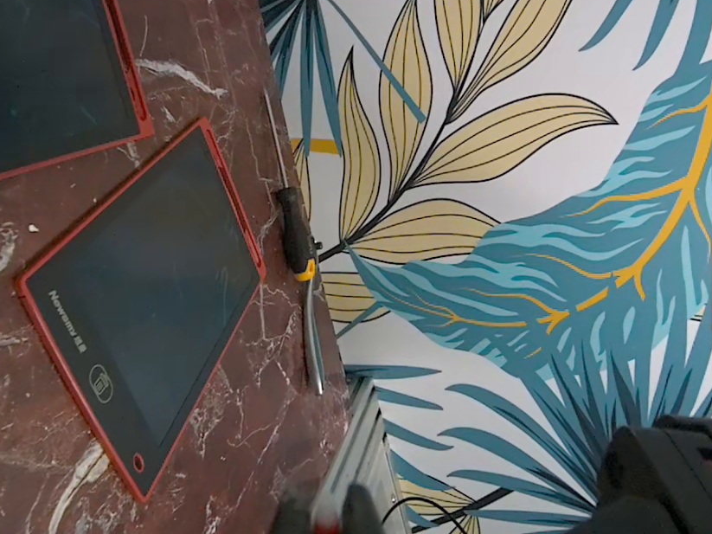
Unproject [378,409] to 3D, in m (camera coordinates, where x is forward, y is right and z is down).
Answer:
(0.792, 0.026, 0.167)

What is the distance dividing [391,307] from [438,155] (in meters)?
0.190

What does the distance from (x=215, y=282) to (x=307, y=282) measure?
0.564 feet

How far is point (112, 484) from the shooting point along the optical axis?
327mm

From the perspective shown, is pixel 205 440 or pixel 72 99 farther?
pixel 205 440

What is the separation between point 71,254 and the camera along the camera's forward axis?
0.310 m

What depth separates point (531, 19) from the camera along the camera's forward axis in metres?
0.599

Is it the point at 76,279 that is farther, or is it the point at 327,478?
the point at 327,478

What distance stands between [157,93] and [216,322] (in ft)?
0.537

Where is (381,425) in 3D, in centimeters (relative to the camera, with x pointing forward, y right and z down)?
(79.1, 3.1, 18.5)

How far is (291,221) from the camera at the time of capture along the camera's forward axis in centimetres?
57.2

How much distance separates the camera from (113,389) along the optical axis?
1.080 feet

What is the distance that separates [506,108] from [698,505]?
0.553 meters

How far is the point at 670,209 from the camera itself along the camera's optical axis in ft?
2.045

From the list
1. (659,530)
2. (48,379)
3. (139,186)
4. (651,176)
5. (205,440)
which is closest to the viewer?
(659,530)

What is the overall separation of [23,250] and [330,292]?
0.499 metres

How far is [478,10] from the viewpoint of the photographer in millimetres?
609

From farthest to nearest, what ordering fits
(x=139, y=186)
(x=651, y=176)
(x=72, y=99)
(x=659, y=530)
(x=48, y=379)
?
(x=651, y=176) > (x=139, y=186) > (x=72, y=99) > (x=48, y=379) > (x=659, y=530)

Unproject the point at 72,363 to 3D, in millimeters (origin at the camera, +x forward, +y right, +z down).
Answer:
(302, -147, 45)

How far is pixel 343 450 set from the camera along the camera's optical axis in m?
0.651

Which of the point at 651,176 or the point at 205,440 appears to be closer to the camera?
the point at 205,440

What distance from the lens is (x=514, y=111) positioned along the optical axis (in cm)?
63.1

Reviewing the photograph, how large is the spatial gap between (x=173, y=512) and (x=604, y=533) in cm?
31.0
